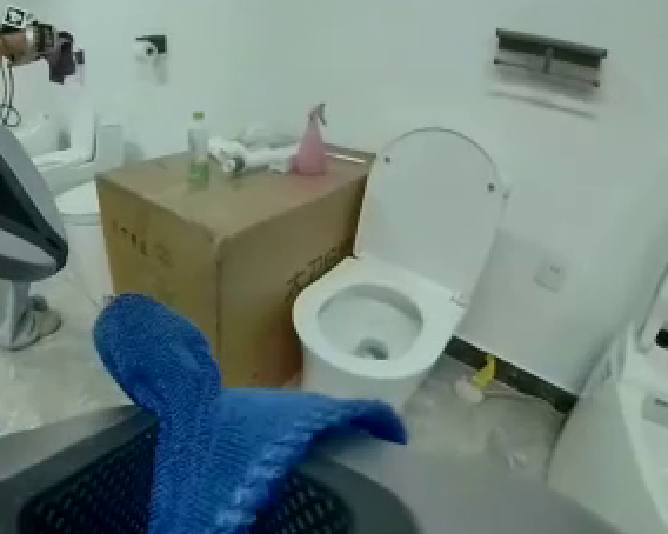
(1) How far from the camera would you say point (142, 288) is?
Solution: The camera is separated from point (142, 288) by 887 mm.
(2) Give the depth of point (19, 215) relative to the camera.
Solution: In camera coordinates, point (19, 215) has a depth of 133 mm.
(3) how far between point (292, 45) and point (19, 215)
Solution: The vector from point (292, 45) to point (19, 215) has a length of 1407 mm.
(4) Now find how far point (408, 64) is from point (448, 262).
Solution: A straight line from point (448, 262) to point (408, 64) would be 644 mm long.
